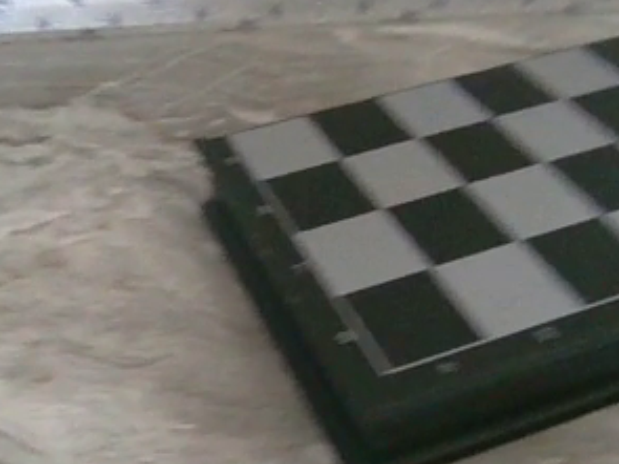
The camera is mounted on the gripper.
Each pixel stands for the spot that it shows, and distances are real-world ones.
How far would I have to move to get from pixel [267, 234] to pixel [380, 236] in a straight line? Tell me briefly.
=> Best guess: 4.6 cm.
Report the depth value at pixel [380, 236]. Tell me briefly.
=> 34.4 cm from the camera.
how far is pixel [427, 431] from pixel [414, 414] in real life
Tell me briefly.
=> Best guess: 1.9 cm.
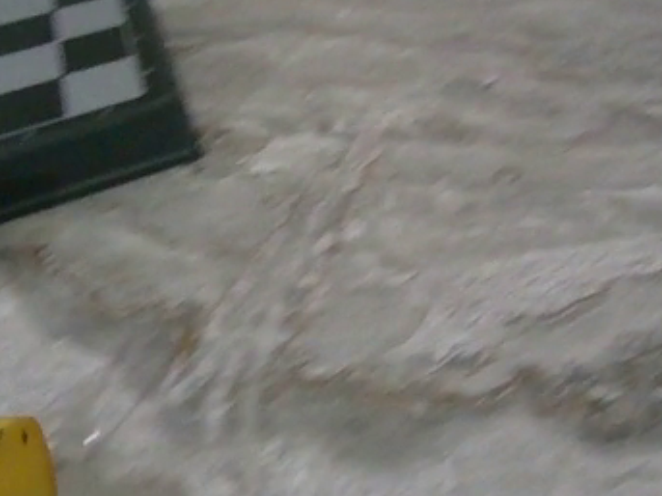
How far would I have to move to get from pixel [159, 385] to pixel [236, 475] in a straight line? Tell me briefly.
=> Best guess: 5.8 cm.
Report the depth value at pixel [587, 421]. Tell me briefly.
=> 29.6 cm from the camera.
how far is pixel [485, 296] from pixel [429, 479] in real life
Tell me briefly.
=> Best guess: 8.8 cm.
